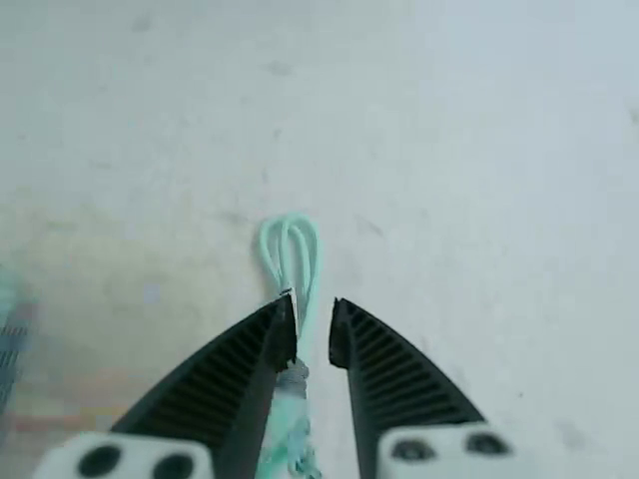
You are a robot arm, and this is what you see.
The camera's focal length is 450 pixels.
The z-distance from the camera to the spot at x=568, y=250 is 0.302 meters.
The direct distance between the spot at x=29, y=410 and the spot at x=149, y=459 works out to 0.213 meters.
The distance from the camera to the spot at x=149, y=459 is 0.072 meters.
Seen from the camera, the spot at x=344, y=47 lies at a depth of 0.366 meters.
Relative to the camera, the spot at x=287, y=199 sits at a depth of 0.301 meters.
